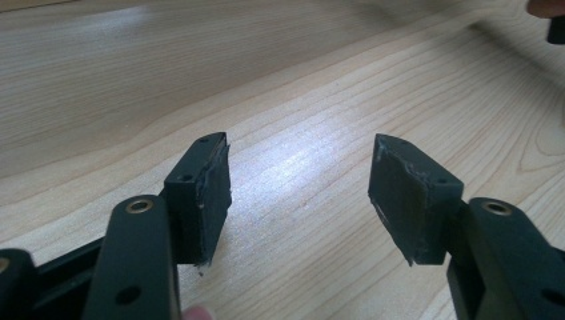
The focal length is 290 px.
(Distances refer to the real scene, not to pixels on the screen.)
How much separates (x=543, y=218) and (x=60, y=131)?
252mm

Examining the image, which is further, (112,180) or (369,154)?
(369,154)

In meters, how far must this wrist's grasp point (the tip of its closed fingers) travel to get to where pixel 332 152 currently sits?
0.051

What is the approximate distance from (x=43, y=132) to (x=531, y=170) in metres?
0.266

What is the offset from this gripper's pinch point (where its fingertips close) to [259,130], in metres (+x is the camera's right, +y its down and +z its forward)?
(-0.017, -0.011, 0.044)

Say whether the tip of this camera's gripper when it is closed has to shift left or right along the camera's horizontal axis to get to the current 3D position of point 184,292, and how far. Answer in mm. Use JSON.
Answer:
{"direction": "left", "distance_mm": 41}

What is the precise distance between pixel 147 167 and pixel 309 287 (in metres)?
0.087

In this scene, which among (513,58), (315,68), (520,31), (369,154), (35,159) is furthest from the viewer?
(520,31)

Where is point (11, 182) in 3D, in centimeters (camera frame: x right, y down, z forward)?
(-10.8, 0.9, 11.5)

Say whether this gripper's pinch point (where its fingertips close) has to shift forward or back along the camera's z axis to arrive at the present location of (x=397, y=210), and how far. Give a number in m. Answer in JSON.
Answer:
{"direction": "back", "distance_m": 0.019}

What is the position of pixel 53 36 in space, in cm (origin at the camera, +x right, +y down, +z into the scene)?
(-12.3, -6.7, 15.5)

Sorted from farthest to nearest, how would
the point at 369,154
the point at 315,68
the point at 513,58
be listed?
the point at 513,58 > the point at 315,68 > the point at 369,154

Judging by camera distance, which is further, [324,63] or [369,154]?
[324,63]

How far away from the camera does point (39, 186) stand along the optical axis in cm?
11.6

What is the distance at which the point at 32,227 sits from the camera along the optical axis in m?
0.108

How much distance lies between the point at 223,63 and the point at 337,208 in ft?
0.348

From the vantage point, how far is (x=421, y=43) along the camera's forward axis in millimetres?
224

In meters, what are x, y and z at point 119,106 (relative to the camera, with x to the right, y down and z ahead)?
(-0.080, -0.027, 0.142)

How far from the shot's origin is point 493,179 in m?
0.168

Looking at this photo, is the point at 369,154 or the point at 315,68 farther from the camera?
the point at 315,68

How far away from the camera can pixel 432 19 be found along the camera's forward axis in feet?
0.808

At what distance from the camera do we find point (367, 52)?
8.02 inches

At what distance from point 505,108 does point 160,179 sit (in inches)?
9.09

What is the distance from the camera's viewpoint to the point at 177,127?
0.143 m

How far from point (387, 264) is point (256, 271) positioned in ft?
0.192

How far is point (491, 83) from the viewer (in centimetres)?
21.6

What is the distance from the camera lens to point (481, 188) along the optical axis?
0.532ft
